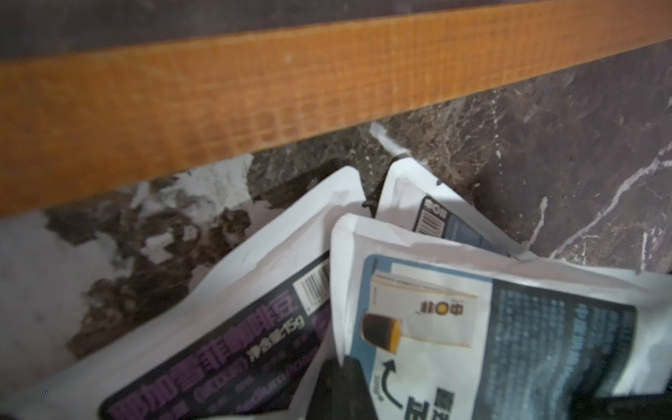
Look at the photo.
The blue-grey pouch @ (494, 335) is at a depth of 3.5 inches.
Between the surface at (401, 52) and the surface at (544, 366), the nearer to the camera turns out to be the surface at (401, 52).
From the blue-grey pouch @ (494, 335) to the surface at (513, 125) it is 3.3 inches.
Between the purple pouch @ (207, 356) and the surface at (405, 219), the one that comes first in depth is the purple pouch @ (207, 356).
